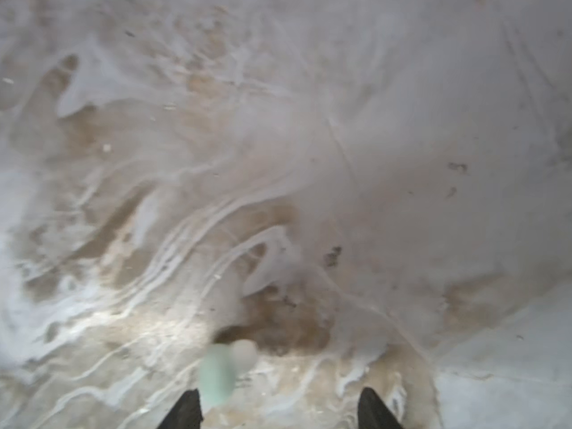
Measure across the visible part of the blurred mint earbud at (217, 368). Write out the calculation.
True size ≈ 1.8 cm
Edges: (202, 357), (237, 384)
Apparent size = √((237 - 202)² + (384 - 357)²) = 44 px
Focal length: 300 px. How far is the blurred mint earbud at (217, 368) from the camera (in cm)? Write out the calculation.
Distance from the camera = focal length × true size / apparent size = 300 × 1.8 / 44 = 12.3 cm
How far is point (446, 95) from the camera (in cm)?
11.3
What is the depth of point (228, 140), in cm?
11.4
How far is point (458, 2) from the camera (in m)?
0.108
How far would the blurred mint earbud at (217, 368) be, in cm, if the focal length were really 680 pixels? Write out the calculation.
Distance from the camera = focal length × true size / apparent size = 680 × 1.8 / 44 = 27.8 cm
